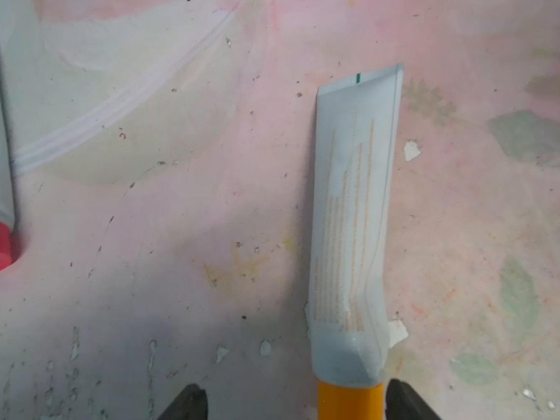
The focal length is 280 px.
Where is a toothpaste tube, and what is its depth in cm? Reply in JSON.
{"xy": [354, 220], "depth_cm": 12.6}
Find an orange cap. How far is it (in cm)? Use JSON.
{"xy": [350, 411], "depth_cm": 10.9}
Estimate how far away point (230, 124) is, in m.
0.17
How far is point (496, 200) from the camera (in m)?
0.14
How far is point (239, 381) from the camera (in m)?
0.14
